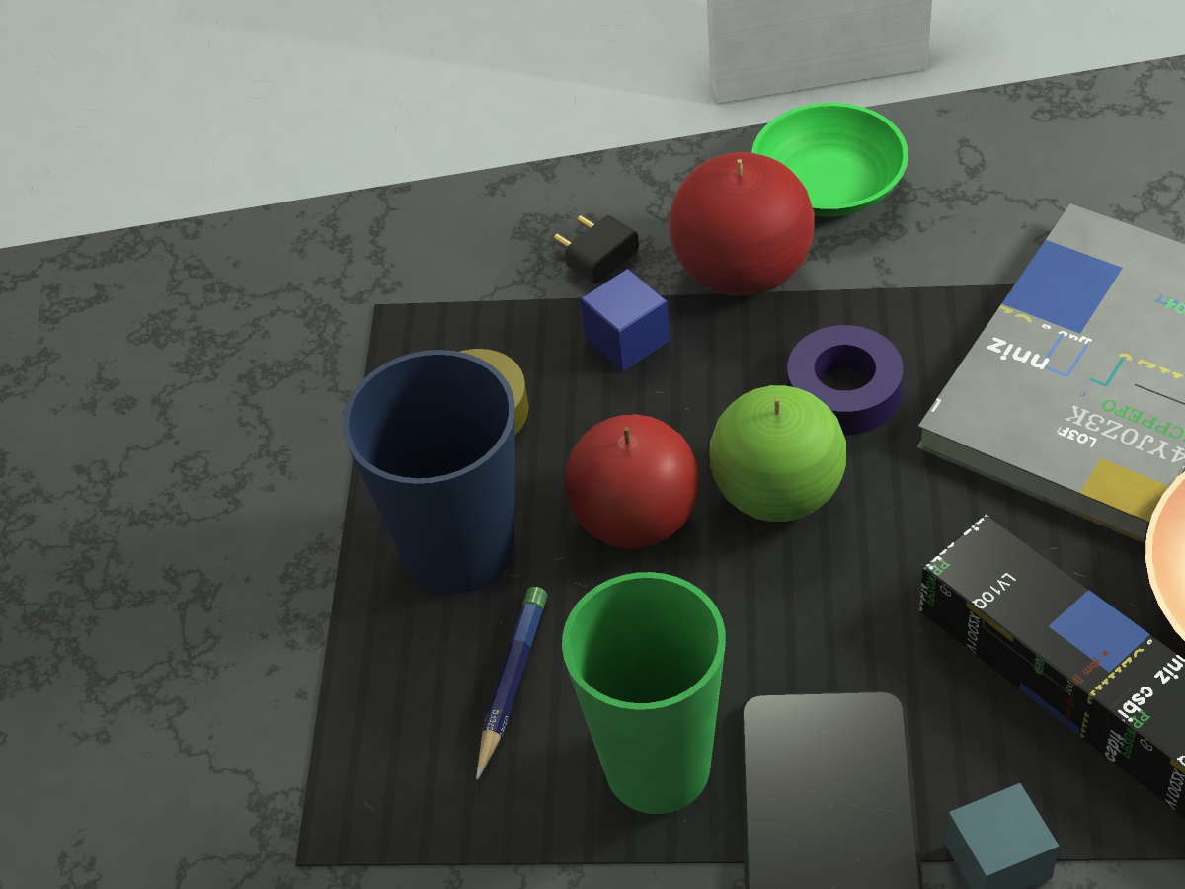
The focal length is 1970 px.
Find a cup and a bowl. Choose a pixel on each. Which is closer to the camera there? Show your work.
Cup: pixel (648, 663), depth ≈ 88.5 cm
Bowl: pixel (837, 154), depth ≈ 115.0 cm
Compare the depths: 88.5 < 115.0
Closer to the camera: cup
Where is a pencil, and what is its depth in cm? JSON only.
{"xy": [511, 674], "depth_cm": 93.3}
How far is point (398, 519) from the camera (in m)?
0.925
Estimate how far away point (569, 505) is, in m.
0.972
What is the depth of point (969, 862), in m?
0.844
